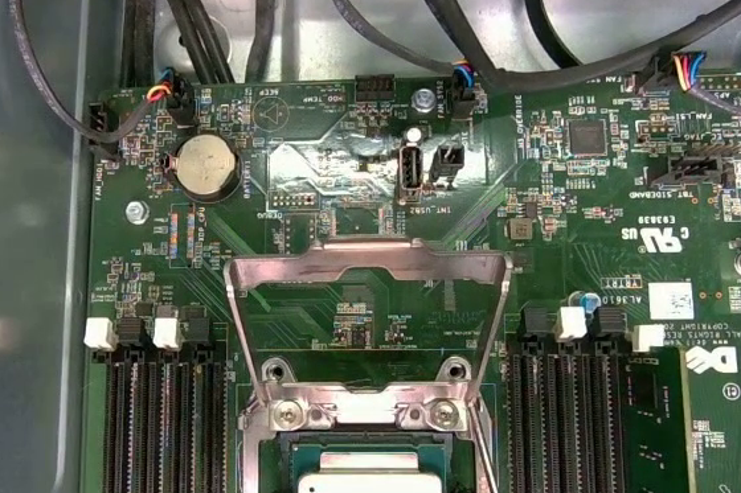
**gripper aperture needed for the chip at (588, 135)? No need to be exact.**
0.01 meters.

